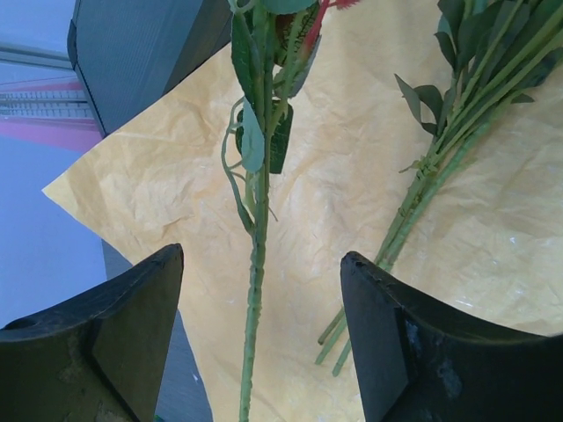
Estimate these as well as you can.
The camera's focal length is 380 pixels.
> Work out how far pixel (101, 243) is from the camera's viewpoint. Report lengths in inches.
30in
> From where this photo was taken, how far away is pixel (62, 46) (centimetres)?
78cm
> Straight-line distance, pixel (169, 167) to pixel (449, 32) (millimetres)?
268mm
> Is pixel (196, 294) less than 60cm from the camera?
yes
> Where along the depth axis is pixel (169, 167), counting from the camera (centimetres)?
37cm
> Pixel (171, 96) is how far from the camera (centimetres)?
32cm
